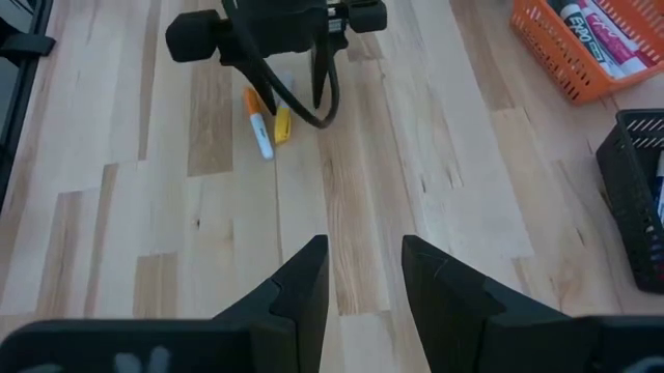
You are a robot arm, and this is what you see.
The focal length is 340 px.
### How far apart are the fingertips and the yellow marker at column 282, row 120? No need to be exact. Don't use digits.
twenty-five centimetres

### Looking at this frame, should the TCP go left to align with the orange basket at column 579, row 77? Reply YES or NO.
NO

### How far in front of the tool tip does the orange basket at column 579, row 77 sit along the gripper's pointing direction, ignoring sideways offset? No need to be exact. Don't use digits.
twenty-four centimetres

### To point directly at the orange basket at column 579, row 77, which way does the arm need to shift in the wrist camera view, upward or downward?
up

